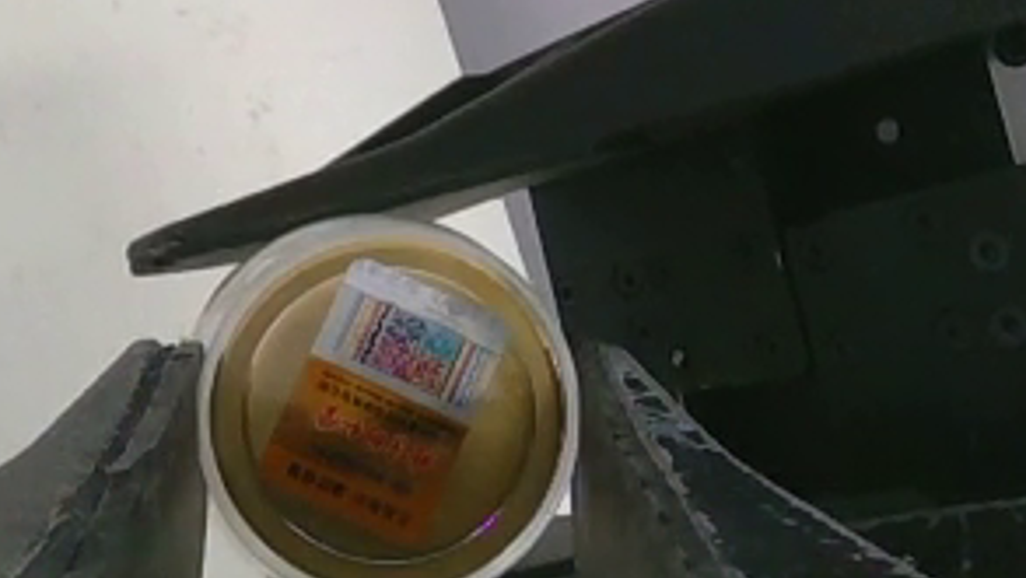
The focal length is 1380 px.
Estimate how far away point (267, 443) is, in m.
0.141
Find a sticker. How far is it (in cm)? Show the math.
Pixel: (404, 359)
Opposite edges: (336, 513), (439, 287)
Span in the image = sqrt((439 - 336)^2 + (513 - 287)^2) = 248 px
Actual span ≈ 2.5 cm
Distance = focal length * actual span / span in the image = 1380 * 2.5 / 248 = 13.9 cm
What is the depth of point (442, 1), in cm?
71.5
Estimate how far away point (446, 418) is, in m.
0.142
